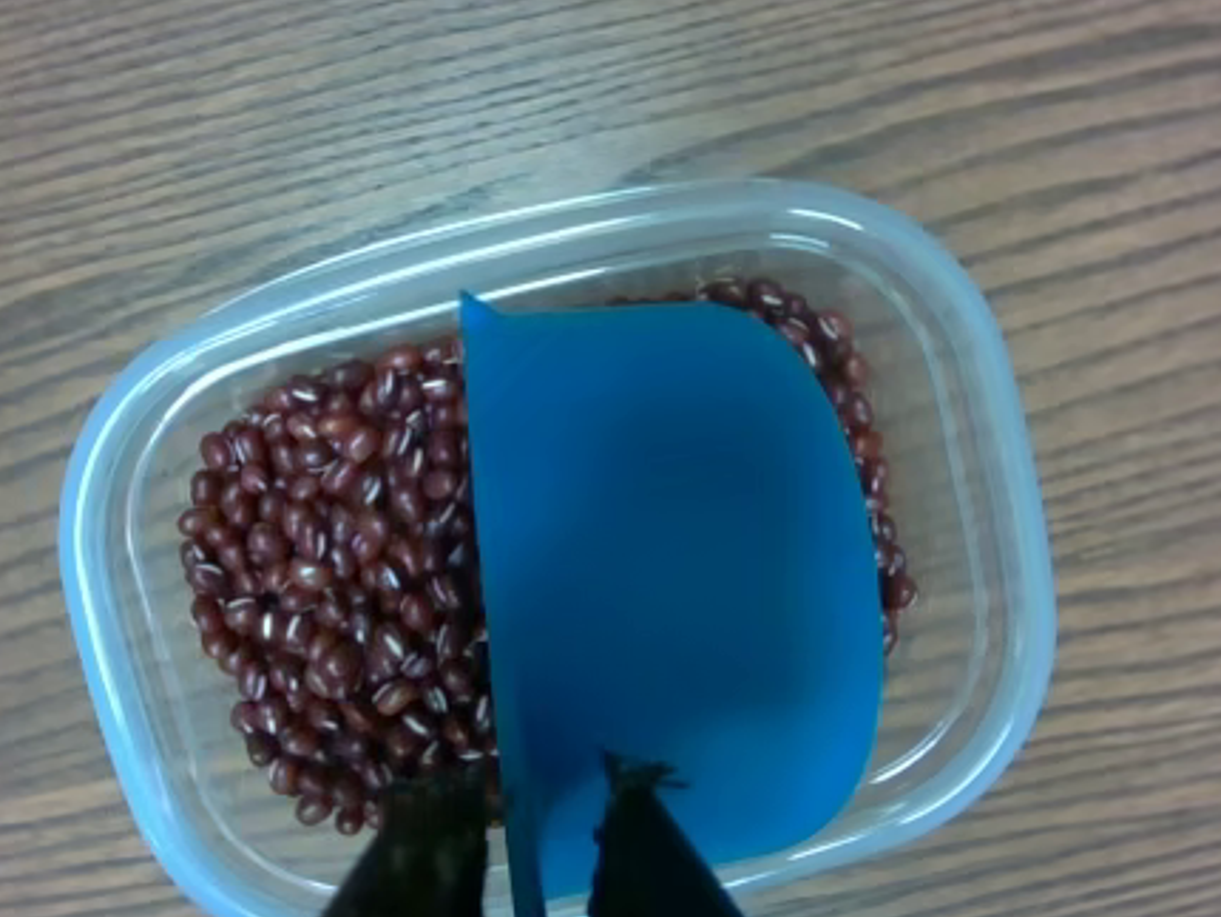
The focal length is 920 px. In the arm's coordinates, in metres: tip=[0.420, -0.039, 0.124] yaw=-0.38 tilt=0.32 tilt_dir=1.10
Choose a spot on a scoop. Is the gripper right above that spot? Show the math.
Scoop: at (682, 597)
Where the gripper would land: (539, 569)
Offset right in the picture ≈ 0.017 m
Offset up in the picture ≈ 0.017 m (measured parallel to the ground, though from here the point appears below the landing spot)
Picture right, in the arm's axes = (cos(yaw), sin(yaw)) = (cos(-0.38), sin(-0.38)) = (0.929, -0.371)
Picture up, in the arm's axes = (-sin(yaw), cos(yaw)) = (0.371, 0.929)
Move = offset right × picture right + offset up × picture up = 0.017 × (0.929, -0.371) + 0.017 × (0.371, 0.929) = (0.022, 0.009) m
New position = tip + move = (0.420, -0.039) + (0.022, 0.009) = (0.442, -0.030) m
Length of the move = √(0.022² + 0.009²) = 0.024 m
Lined up (within 0.02 m)? 0.024 ≥ 0.02, so no
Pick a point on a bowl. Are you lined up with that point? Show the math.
Bowl: at (580, 251)
Where the gripper would land: (539, 569)
Offset right in the picture ≈ 0.006 m
Offset up in the picture ≈ 0.066 m
Picture right, in the arm's axes = (cos(yaw), sin(yaw)) = (cos(-0.38), sin(-0.38)) = (0.929, -0.371)
Picture up, in the arm's axes = (-sin(yaw), cos(yaw)) = (0.371, 0.929)
Move = offset right × picture right + offset up × picture up = 0.006 × (0.929, -0.371) + 0.066 × (0.371, 0.929) = (0.030, 0.059) m
New position = tip + move = (0.420, -0.039) + (0.030, 0.059) = (0.450, 0.020) m
Length of the move = √(0.030² + 0.059²) = 0.066 m
Lined up (within 0.02 m)? 0.066 ≥ 0.02, so no
